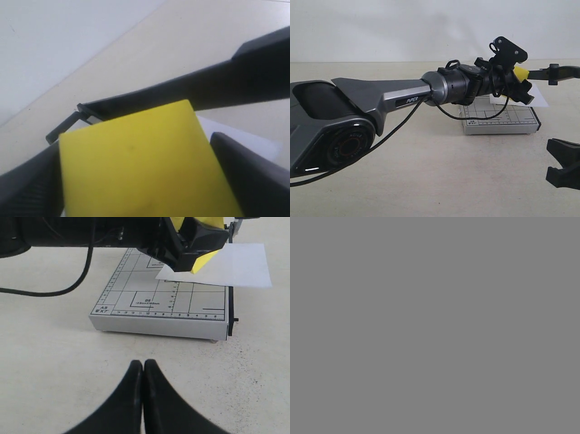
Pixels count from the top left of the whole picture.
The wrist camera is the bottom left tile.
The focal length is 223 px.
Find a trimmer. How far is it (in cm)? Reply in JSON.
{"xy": [158, 307], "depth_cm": 28.5}
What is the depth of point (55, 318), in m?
0.378
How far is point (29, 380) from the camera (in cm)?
29.4
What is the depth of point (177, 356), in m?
0.270
